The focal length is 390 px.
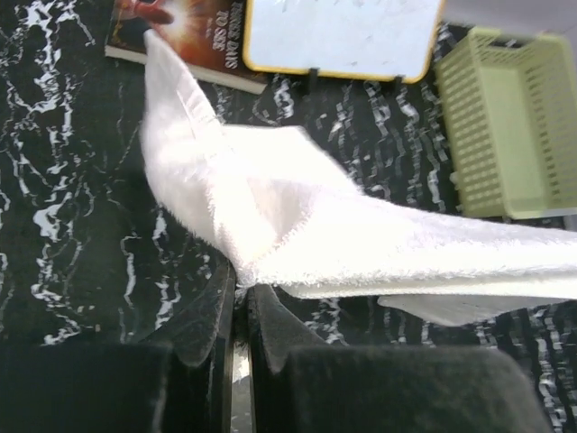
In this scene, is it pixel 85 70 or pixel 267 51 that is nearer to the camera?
pixel 85 70

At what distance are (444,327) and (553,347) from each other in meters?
0.230

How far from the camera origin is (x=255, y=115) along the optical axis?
1.770 feet

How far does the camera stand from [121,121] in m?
0.463

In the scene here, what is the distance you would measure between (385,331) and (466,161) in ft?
0.973

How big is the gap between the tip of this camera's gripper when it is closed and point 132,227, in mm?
344

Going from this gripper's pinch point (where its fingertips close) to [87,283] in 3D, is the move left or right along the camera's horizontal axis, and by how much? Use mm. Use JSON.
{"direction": "left", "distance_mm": 208}

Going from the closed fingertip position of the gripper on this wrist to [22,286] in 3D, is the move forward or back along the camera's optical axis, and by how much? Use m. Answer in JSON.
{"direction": "forward", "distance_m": 0.242}

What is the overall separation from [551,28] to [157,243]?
845 mm

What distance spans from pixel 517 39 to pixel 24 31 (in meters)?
0.739

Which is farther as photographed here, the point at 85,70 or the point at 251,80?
the point at 251,80

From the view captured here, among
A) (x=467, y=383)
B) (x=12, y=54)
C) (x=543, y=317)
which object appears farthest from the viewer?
(x=543, y=317)

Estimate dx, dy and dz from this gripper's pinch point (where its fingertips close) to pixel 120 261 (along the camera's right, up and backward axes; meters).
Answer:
(-0.178, -0.032, -0.288)

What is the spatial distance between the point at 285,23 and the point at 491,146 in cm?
34.3

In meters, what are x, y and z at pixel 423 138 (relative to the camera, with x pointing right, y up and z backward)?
(0.215, 0.126, -0.654)

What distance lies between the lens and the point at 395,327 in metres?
0.572

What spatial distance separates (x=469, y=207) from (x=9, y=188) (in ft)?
2.102

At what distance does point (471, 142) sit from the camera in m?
0.629

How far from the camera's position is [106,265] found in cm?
42.9

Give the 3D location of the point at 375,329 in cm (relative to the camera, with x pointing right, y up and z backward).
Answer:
(12.0, -15.8, -55.9)

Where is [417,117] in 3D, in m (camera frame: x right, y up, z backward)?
(0.208, 0.160, -0.657)

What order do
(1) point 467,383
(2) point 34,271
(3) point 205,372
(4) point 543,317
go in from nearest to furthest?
(1) point 467,383
(3) point 205,372
(2) point 34,271
(4) point 543,317

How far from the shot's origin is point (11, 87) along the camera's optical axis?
418 millimetres

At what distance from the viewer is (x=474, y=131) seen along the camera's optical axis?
2.042 feet

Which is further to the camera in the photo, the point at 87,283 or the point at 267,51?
the point at 267,51

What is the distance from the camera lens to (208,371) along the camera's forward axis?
0.225 ft

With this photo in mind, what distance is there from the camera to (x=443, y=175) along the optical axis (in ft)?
2.157
